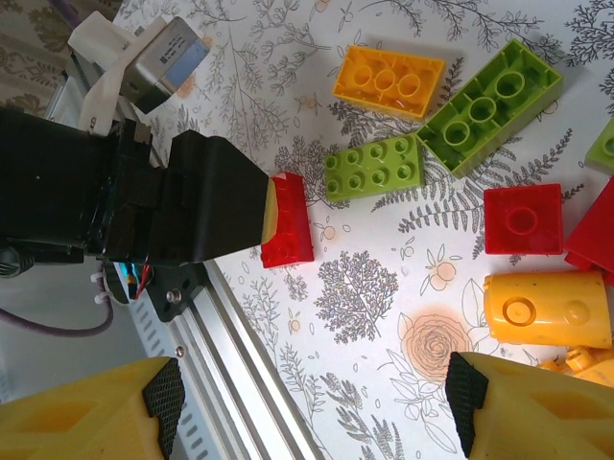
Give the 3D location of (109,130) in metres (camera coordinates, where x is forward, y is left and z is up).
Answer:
(0.172, 0.093, 0.046)

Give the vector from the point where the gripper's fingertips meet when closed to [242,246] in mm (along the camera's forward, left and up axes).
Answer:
(90, 34, 27)

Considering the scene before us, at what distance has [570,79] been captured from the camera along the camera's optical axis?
184 mm

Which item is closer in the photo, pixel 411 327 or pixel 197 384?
pixel 411 327

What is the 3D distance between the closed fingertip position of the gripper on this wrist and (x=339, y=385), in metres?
0.170

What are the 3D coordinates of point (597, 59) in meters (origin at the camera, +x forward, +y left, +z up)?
(0.178, -0.138, 0.082)

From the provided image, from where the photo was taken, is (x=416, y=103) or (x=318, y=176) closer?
(x=416, y=103)

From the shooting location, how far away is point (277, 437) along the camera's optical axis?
0.274 meters

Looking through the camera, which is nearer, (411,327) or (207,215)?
(207,215)

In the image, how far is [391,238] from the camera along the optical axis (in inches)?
9.15

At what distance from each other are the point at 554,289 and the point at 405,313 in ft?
0.277

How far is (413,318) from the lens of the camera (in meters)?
0.222

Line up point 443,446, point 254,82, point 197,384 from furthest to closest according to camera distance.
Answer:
point 197,384, point 254,82, point 443,446

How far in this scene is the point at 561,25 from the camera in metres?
0.187

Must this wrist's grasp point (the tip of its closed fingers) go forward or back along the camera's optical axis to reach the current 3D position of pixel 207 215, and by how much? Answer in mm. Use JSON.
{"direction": "forward", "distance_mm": 76}

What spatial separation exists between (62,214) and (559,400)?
6.96 inches

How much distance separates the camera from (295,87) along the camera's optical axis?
283mm

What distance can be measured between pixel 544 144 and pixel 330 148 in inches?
5.07

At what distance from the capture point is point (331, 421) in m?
0.250

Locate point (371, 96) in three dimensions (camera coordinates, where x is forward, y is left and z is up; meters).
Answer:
(0.227, -0.038, 0.081)

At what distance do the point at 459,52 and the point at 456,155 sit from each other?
0.067 m

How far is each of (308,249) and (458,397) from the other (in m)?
0.179

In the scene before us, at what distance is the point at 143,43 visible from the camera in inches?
7.24

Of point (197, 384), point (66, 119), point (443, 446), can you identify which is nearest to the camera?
point (443, 446)

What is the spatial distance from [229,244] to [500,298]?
5.03 inches

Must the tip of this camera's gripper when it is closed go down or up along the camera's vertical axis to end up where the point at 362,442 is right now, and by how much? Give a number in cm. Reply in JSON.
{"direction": "down", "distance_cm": 9.9}

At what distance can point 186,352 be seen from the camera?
1.109ft
